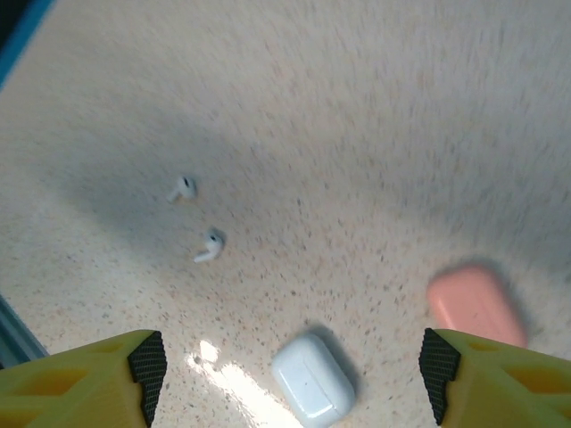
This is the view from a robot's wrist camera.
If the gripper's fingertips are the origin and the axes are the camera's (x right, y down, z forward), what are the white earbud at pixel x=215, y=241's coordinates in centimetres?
(-6.3, -1.4, 20.7)
